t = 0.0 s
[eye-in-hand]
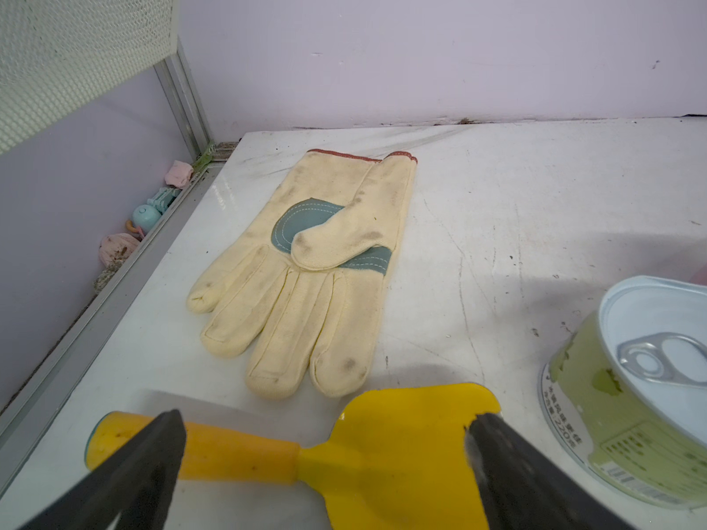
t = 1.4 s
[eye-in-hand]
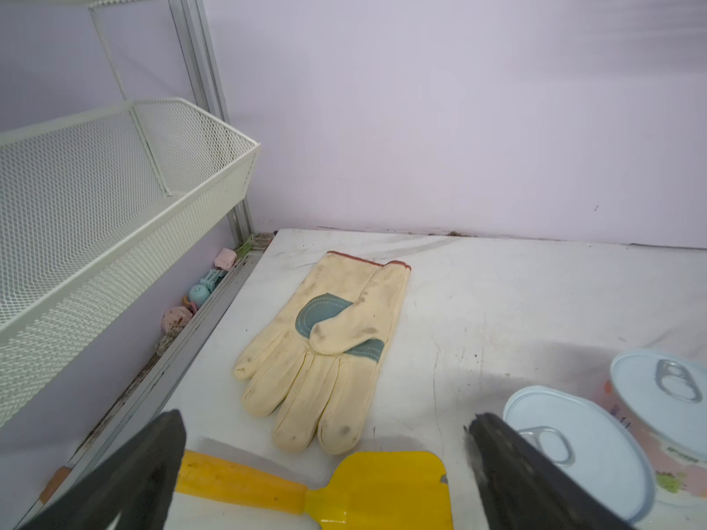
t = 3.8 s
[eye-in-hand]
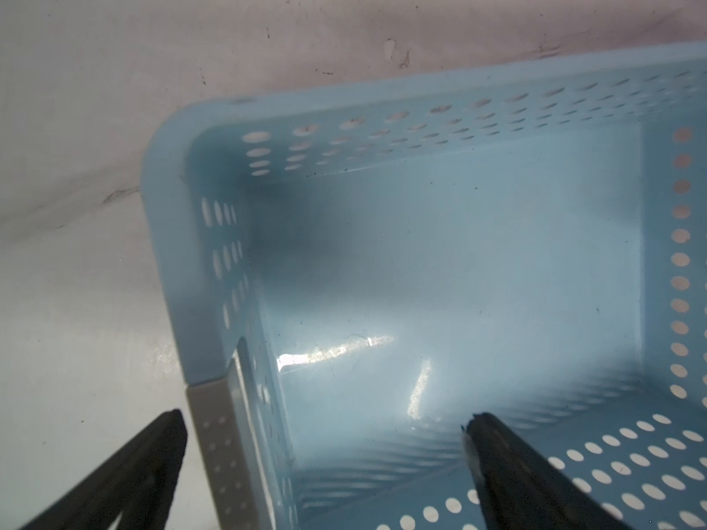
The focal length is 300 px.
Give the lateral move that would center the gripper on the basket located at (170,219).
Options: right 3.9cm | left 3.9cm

left 3.9cm

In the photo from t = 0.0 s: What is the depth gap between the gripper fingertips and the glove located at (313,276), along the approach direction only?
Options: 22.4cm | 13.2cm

13.2cm

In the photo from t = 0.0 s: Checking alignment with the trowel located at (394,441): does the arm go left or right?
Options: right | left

right

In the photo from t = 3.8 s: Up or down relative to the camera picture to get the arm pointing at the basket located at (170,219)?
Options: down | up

up

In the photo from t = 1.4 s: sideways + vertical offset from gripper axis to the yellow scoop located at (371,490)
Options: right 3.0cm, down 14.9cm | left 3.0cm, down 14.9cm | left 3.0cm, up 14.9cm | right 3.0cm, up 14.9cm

right 3.0cm, down 14.9cm

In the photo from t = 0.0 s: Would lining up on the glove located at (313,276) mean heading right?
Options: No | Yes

No

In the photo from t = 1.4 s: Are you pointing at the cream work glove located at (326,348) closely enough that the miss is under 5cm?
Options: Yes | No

No

